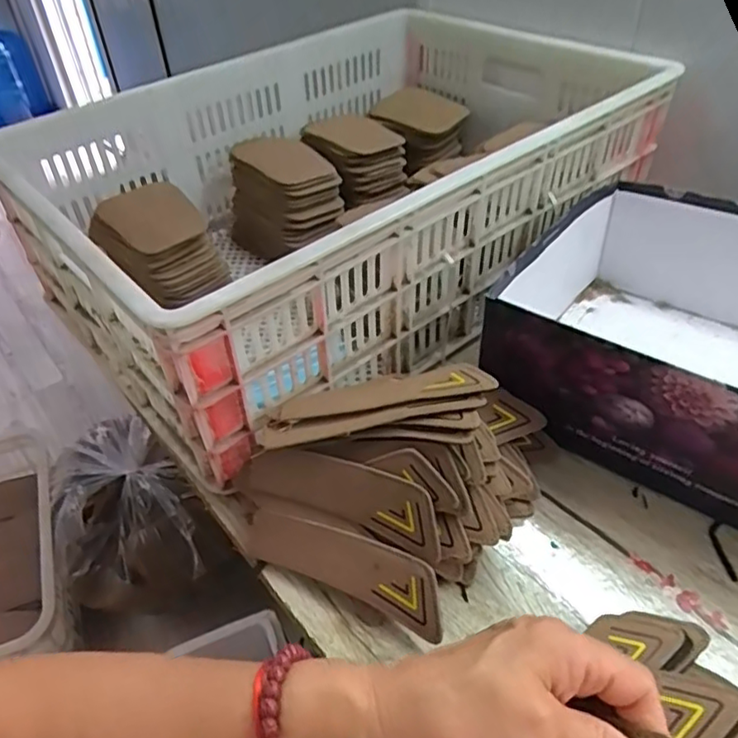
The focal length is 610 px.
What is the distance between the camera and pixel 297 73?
835mm

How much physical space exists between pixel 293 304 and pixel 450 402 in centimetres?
13.1

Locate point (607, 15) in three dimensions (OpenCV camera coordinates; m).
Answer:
(0.404, -0.602, 1.124)

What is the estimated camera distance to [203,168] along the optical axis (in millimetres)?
849

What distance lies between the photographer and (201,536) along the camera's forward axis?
0.860 m

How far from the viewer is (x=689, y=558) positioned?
1.478ft

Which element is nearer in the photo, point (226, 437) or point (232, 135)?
point (226, 437)

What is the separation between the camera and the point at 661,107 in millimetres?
684

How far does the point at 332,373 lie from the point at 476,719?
1.096 feet

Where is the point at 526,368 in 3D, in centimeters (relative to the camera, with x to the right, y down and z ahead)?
(12.4, 0.0, 49.6)

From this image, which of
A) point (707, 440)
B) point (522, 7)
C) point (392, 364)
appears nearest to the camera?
point (707, 440)

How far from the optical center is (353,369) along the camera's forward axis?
1.749ft

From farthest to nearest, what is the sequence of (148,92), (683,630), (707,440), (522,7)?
1. (522,7)
2. (148,92)
3. (707,440)
4. (683,630)

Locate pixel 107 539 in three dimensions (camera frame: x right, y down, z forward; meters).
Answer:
(-0.374, 0.243, 0.840)

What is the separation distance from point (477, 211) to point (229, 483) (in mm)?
318

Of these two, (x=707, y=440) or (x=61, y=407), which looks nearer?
(x=707, y=440)

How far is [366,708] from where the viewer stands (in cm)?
23.3

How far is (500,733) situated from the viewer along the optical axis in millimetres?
222

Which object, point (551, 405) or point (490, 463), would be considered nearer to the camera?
point (490, 463)

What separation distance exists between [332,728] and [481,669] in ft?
0.207

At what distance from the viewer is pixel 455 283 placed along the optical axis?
1.906ft

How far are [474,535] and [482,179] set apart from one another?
291 millimetres

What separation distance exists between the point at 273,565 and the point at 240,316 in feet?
0.608
